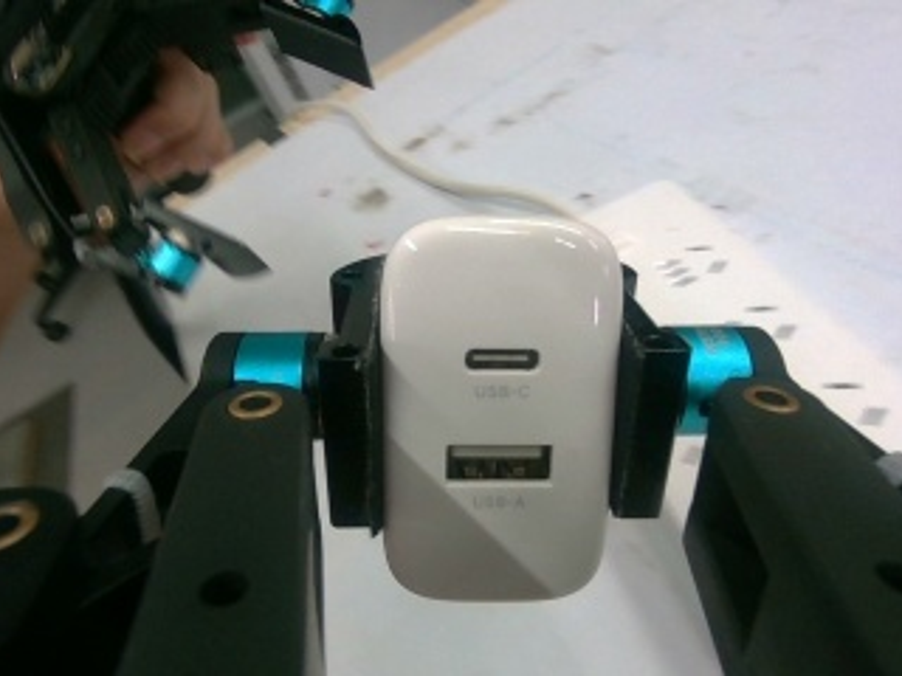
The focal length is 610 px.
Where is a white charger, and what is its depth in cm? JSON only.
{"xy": [500, 294], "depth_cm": 8.8}
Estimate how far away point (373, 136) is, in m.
0.49
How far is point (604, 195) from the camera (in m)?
0.35
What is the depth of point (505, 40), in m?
0.53
